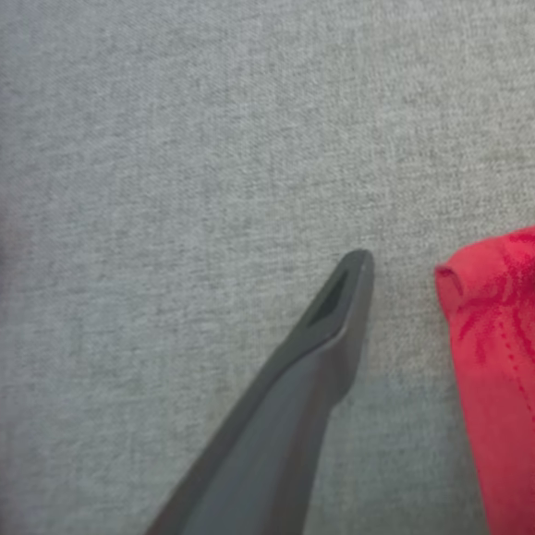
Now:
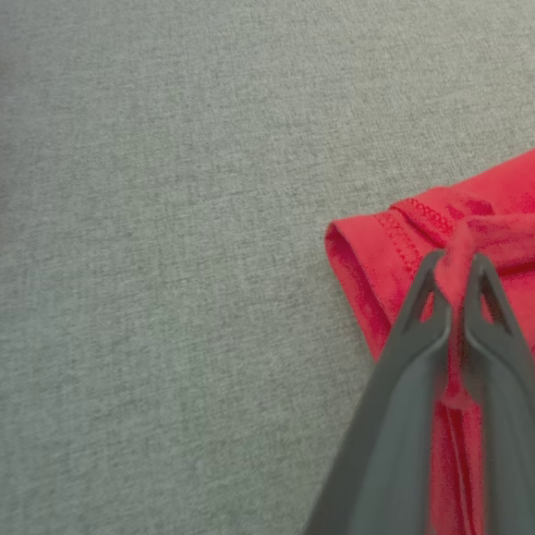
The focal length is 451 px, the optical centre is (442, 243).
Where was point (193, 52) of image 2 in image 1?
[314, 235]
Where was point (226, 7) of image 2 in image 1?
[369, 104]
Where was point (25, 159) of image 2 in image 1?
[61, 490]
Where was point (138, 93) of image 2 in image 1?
[224, 348]
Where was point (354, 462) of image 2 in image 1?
on the gripper
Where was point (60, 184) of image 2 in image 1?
out of view
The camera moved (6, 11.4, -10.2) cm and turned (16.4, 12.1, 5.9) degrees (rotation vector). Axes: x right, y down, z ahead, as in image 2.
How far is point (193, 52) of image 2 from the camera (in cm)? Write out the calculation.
Match in image 1: (314, 235)
Lens distortion: small
Without the rotation = (314, 235) rotated by (-16.4, -12.1, -5.9) degrees = (201, 394)
Shift in y = 394 - 52 = 342 px
Pixels from centre = 394 - 243 = 151 px
Depth = (focal length × move down - pixels from centre × move ahead) / shift = (451 × 11.4 - 151 × (-10.2)) / 342 = (5141.4 - (-1540.2)) / 342 = 6681.6 / 342 = 19.5 cm
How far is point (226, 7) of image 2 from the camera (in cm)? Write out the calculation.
Match in image 1: (369, 104)
Lens distortion: small
Without the rotation = (369, 104) rotated by (-16.4, -12.1, -5.9) degrees = (264, 247)
Shift in y = 247 - 7 = 240 px
Pixels from centre = 247 - 243 = 4 px
Depth = (focal length × move down - pixels from centre × move ahead) / shift = (451 × 11.4 - 4 × (-10.2)) / 240 = (5141.4 - (-40.8)) / 240 = 5182.2 / 240 = 21.6 cm
